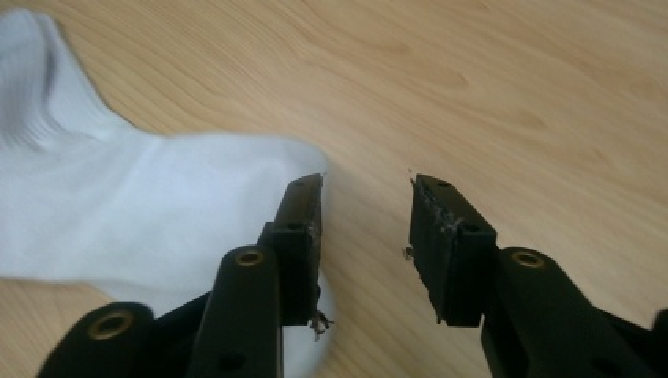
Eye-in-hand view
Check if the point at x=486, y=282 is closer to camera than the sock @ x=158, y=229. yes
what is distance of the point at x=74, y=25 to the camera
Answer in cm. roughly 22.3 centimetres
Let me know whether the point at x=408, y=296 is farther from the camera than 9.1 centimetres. yes
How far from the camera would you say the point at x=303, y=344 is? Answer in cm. roughly 15.2 centimetres
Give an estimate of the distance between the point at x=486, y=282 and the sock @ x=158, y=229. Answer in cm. roughly 15.2 centimetres
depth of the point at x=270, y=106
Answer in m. roughly 0.200 metres
